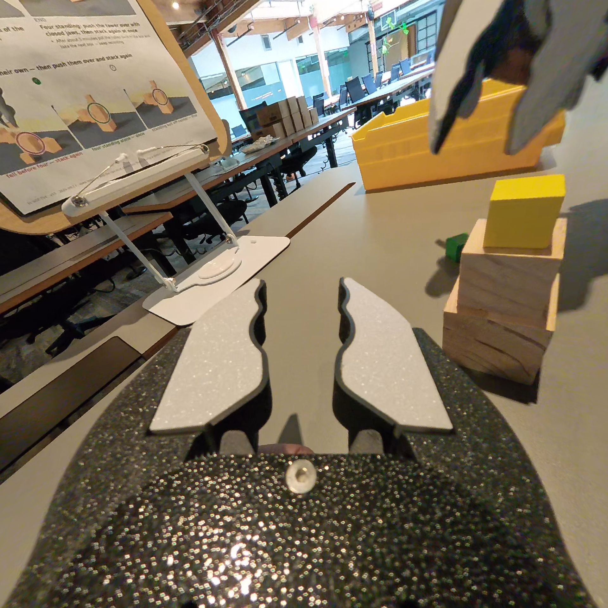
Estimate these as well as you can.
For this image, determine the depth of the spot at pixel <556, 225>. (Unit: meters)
0.128
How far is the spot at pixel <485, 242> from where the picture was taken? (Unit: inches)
5.1
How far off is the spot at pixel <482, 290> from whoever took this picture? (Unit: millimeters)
141
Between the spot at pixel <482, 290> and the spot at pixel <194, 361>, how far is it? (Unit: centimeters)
14.9
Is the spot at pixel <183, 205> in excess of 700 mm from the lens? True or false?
True.
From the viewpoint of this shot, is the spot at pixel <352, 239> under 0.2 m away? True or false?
False.
